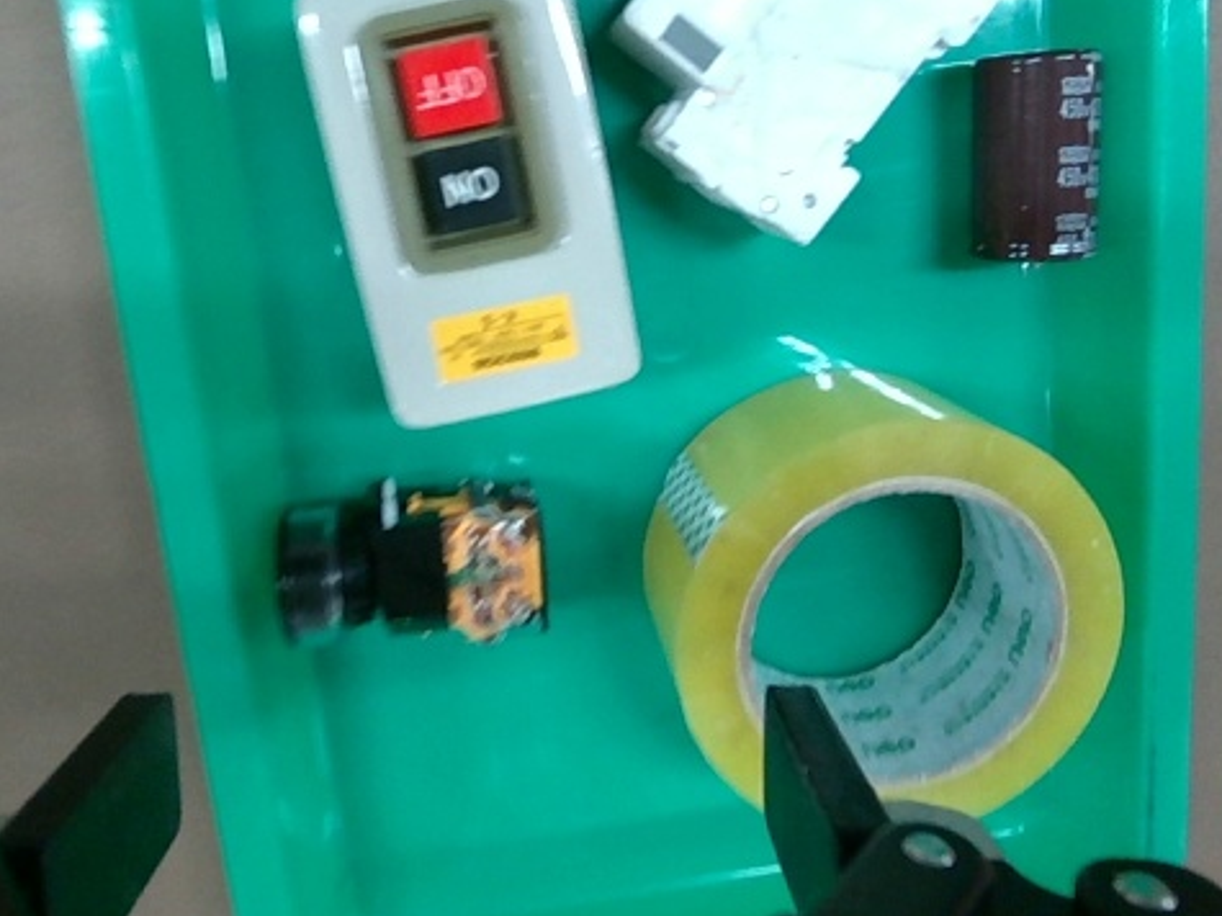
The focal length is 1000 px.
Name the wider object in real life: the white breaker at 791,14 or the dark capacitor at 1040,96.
white breaker

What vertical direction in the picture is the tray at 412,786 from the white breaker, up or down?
down

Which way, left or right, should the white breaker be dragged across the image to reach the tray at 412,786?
left

